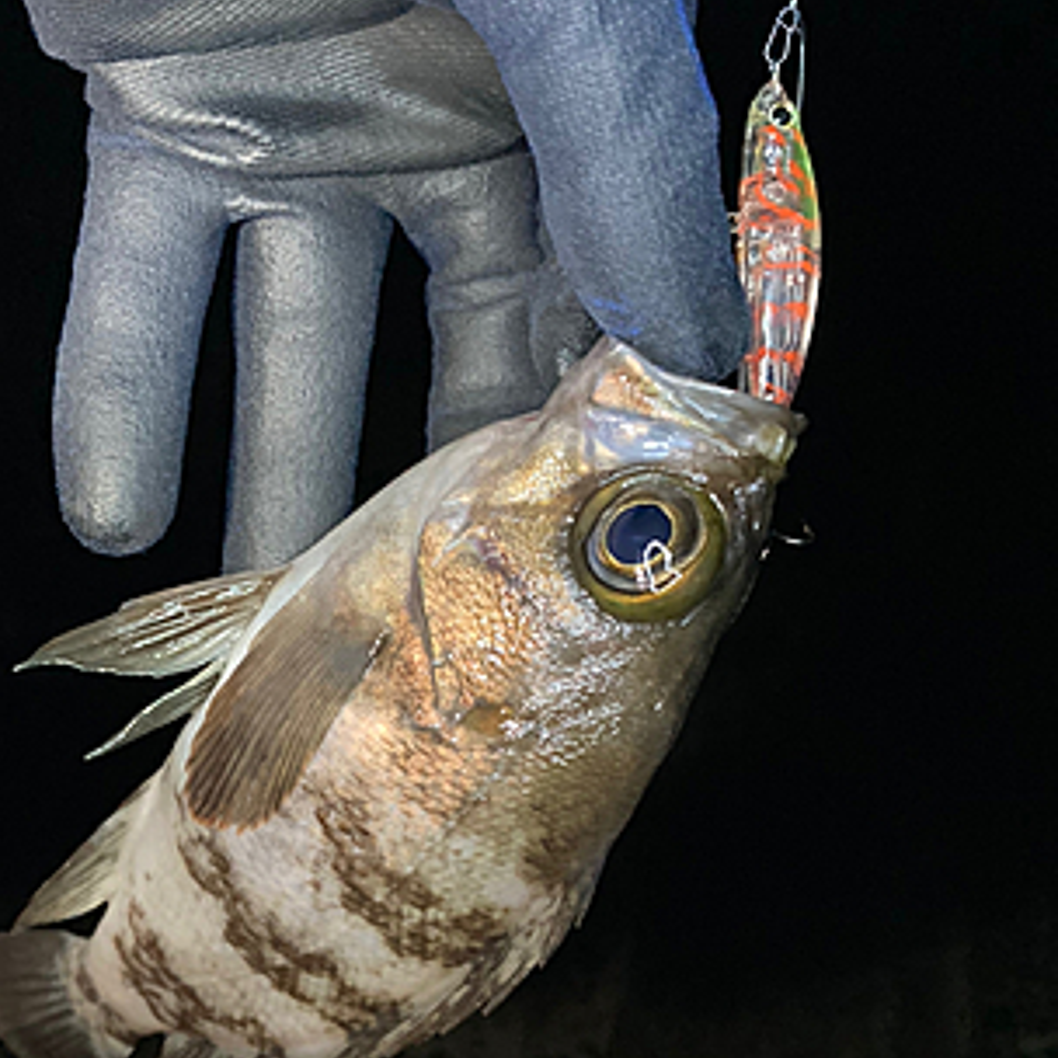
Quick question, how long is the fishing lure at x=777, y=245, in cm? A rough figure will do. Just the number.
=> 5
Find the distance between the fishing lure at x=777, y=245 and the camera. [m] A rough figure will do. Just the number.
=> 0.19
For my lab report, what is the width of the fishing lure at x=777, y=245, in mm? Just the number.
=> 11
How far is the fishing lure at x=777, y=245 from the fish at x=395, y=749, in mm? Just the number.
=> 89
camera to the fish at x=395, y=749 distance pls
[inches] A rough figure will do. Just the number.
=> 8
